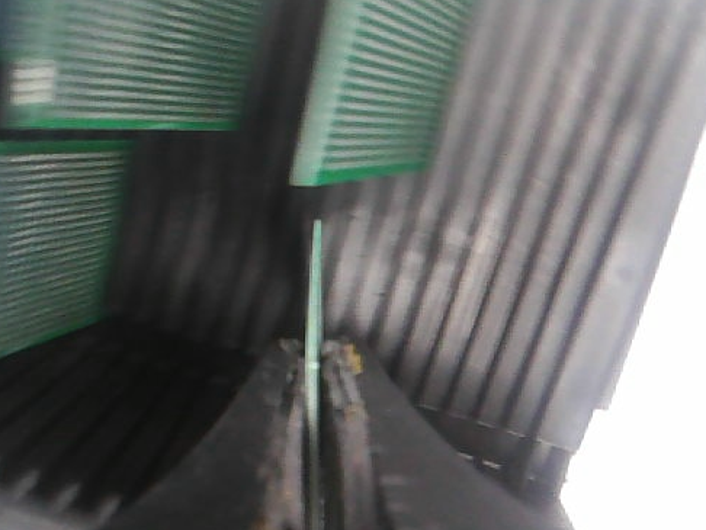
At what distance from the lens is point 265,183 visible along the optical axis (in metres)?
0.21

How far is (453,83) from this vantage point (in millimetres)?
198

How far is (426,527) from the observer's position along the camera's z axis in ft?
0.21

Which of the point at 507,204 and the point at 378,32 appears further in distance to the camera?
the point at 507,204

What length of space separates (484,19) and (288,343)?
0.12 m

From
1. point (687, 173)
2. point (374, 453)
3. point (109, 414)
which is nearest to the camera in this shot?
point (374, 453)

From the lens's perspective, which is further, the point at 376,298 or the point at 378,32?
the point at 376,298

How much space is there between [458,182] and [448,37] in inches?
1.67

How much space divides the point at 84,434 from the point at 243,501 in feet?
0.39

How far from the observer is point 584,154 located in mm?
203

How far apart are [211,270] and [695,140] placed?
14.2 centimetres

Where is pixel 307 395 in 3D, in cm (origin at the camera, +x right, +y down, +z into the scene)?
(-0.7, 2.0, 10.9)

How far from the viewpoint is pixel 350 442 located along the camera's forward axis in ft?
0.29

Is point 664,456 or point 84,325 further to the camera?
point 664,456

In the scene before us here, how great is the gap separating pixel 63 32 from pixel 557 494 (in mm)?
191

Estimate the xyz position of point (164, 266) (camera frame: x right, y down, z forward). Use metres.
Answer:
(-0.058, 0.000, 0.218)

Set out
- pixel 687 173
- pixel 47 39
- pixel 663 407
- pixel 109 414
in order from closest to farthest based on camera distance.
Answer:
1. pixel 47 39
2. pixel 109 414
3. pixel 687 173
4. pixel 663 407

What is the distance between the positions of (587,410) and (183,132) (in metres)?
0.15

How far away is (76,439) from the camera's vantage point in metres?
0.17

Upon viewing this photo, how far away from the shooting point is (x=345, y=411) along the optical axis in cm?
9.5

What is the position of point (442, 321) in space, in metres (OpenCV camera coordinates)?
(0.027, 0.017, 0.218)

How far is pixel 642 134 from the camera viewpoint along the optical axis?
7.91 inches

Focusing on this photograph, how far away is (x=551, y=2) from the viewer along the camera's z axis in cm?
19.2
